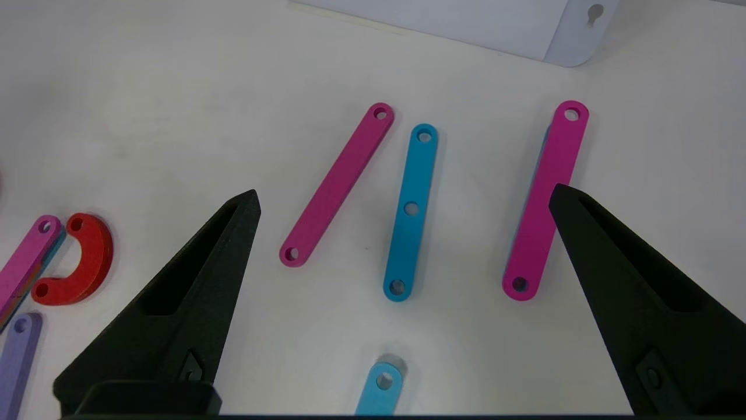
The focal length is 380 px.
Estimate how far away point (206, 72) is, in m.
0.299
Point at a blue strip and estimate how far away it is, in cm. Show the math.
Position in the image: (421, 155)
Endpoints: (395, 301), (427, 124)
Apparent size = sqrt((427 - 395)**2 + (301 - 124)**2) = 180 px
Real size ~ 11.7 cm
Distance = focal length * real size / apparent size = 380 * 11.7 / 180 = 24.7 cm
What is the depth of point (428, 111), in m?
0.265
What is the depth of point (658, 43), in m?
0.253
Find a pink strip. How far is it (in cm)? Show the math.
Position in the image: (348, 167)
Endpoints: (286, 265), (387, 104)
Apparent size = sqrt((387 - 286)**2 + (265 - 104)**2) = 190 px
Real size ~ 12.8 cm
Distance = focal length * real size / apparent size = 380 * 12.8 / 190 = 25.6 cm
